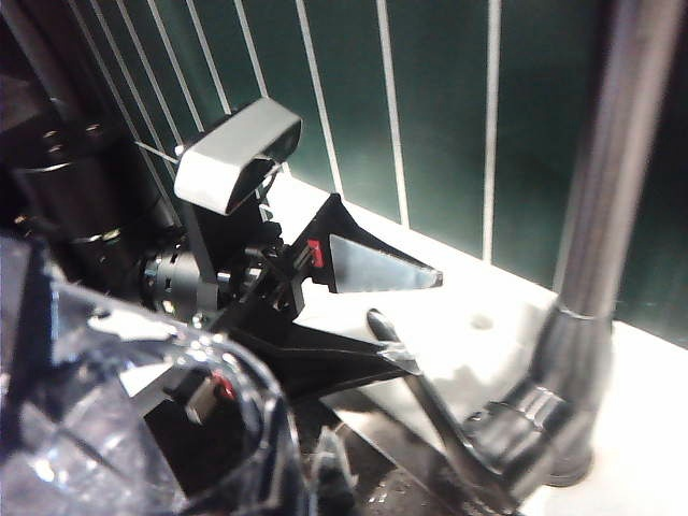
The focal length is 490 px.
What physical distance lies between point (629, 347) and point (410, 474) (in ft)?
0.520

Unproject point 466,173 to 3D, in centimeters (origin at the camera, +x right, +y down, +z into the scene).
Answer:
(7.8, -5.6, 33.0)

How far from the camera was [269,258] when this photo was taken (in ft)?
0.892

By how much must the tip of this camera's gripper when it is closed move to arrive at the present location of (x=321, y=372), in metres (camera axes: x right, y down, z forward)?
(-0.005, 0.019, 0.140)

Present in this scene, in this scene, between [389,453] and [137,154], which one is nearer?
[137,154]

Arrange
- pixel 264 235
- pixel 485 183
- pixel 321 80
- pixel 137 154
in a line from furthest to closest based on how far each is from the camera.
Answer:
pixel 321 80 > pixel 485 183 > pixel 264 235 > pixel 137 154

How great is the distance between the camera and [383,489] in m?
0.310

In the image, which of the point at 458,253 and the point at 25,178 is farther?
the point at 458,253

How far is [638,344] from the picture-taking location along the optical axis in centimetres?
30.2

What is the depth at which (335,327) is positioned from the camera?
1.384 ft

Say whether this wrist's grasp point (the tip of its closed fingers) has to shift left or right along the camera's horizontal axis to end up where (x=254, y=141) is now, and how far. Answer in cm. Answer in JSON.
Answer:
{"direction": "left", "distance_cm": 3.2}

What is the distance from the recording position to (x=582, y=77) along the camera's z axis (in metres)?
0.240

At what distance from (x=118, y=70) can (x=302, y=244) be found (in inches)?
20.05

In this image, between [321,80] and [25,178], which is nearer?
[25,178]

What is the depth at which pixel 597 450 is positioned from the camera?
30.8cm

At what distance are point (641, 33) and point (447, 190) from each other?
0.216m

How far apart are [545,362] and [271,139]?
0.551ft

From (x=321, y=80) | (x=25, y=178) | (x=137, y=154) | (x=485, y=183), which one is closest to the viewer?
(x=25, y=178)

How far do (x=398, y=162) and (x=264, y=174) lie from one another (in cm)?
16.6

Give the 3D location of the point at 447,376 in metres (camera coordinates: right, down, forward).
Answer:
(0.073, 0.090, 0.367)

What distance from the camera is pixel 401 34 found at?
0.302m

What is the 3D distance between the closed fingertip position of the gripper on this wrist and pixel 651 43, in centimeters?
14.2

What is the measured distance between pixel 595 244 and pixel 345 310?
0.269 meters

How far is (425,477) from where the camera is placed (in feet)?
1.013

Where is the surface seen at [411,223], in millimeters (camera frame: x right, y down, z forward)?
(50, -28, 404)

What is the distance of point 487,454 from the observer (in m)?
0.223

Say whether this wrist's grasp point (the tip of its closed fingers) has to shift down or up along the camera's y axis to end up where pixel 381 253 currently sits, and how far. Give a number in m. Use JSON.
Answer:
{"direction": "up", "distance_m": 0.039}
